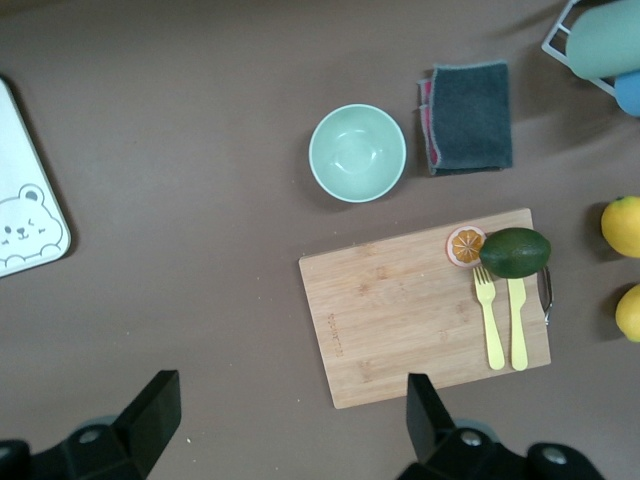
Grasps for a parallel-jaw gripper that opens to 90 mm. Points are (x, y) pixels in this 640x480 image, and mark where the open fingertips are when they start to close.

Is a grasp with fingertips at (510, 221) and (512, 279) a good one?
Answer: Yes

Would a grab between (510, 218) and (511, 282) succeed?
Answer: Yes

